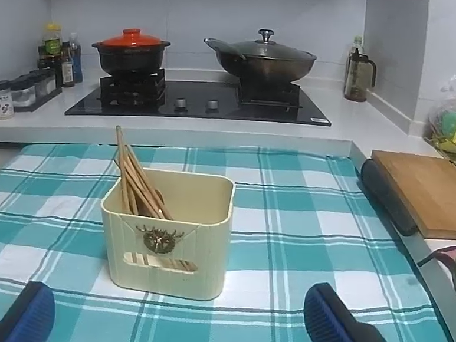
The width across the red-lidded pot at pixel (132, 51) works out to 20.0 centimetres.
